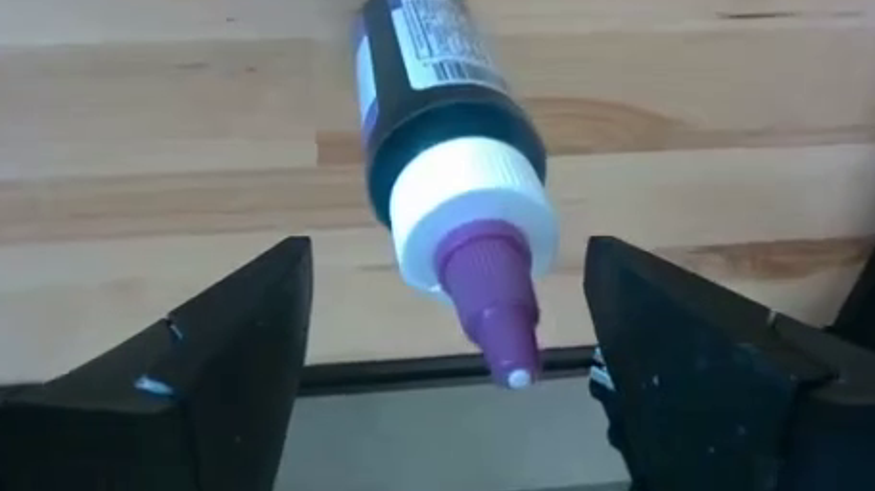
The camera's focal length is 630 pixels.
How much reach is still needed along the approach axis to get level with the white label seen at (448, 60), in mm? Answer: 26 millimeters.
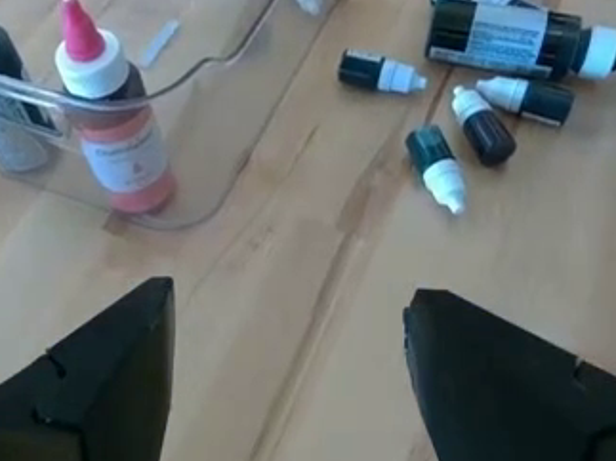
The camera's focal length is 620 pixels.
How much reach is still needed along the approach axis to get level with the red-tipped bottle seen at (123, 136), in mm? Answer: 165 millimeters.
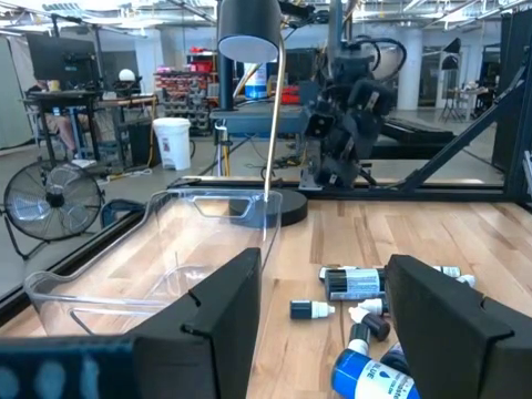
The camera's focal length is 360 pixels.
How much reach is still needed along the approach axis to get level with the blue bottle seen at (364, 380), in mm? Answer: 103 millimeters.
